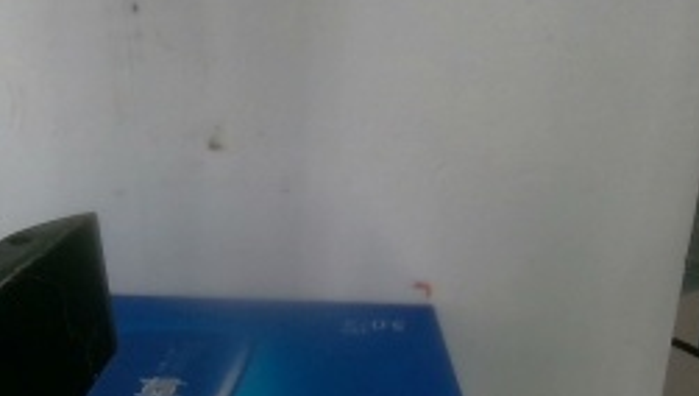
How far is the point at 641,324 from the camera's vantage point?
13.44 inches

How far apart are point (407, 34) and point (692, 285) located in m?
0.309

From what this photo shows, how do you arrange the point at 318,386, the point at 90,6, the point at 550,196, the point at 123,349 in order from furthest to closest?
the point at 550,196 → the point at 90,6 → the point at 123,349 → the point at 318,386

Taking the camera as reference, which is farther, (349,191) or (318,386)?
(349,191)

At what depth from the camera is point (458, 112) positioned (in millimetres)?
310

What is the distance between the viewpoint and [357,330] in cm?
30.0

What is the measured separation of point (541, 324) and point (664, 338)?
0.072m

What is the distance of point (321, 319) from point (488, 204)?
4.21 inches

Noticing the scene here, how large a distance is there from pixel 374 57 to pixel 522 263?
0.137 meters

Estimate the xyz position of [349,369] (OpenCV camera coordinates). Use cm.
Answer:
(0.0, 7.5, 26.4)

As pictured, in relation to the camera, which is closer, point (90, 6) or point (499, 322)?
point (90, 6)

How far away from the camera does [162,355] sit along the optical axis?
269mm

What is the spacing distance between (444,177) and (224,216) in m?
0.118

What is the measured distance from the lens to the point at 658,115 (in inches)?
12.28

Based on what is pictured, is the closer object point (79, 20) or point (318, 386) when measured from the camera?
point (318, 386)

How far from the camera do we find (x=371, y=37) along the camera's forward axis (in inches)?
11.84

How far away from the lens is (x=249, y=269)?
330 millimetres

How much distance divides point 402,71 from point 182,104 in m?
0.112

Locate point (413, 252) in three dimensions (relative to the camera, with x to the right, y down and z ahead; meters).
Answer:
(0.035, 0.030, 0.329)

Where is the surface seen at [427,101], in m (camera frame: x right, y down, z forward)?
(0.039, -0.049, 0.309)

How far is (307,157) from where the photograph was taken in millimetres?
315

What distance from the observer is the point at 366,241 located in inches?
12.88

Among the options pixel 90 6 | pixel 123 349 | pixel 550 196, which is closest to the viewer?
pixel 123 349
